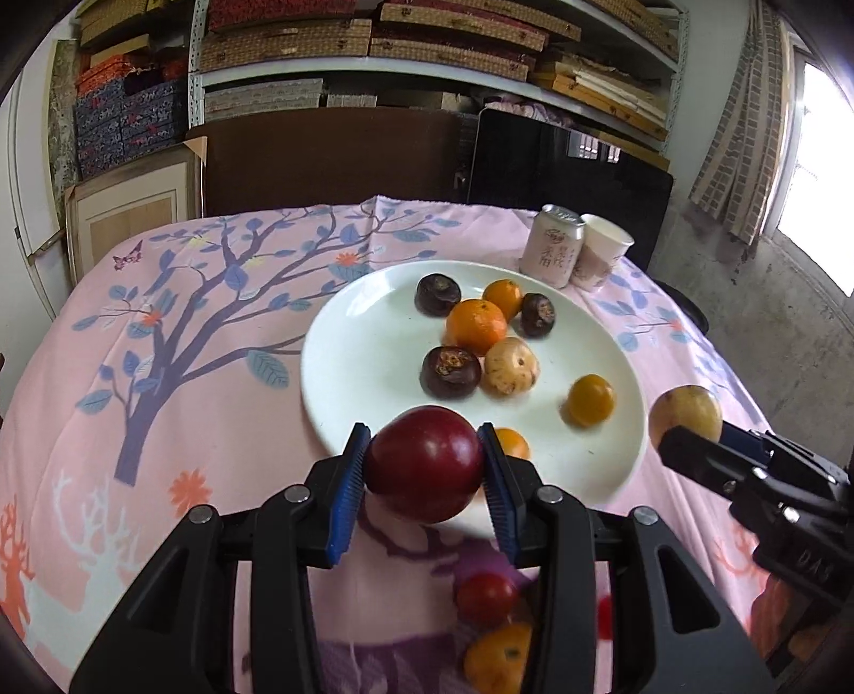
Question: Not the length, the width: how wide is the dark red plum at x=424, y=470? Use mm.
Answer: 38 mm

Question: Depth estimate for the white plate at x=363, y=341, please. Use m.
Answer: 0.254 m

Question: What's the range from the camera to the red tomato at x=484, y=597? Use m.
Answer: 0.122 m

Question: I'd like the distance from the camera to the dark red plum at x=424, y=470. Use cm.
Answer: 9.1 cm

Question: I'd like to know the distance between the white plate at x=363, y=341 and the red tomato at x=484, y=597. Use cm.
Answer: 19.7 cm

